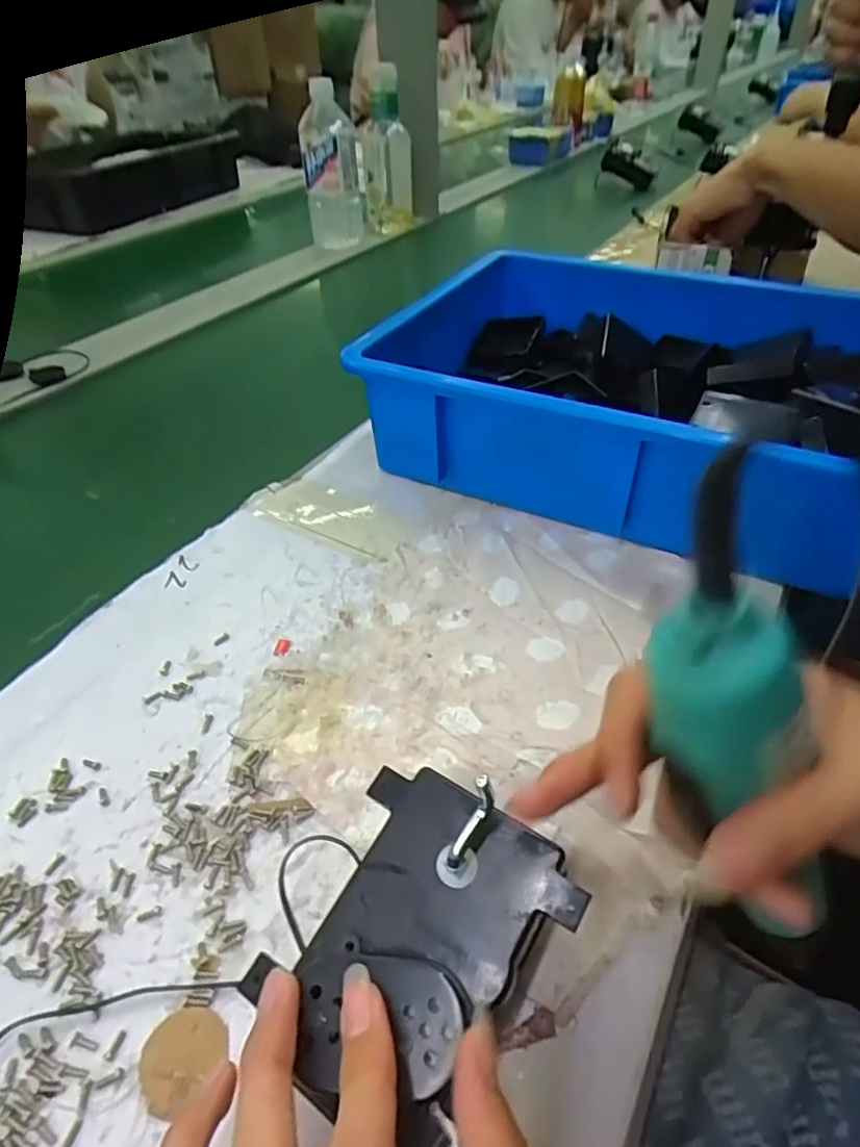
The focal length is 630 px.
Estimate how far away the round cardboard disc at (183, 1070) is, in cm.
21.4
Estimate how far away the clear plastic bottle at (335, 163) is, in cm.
89.7
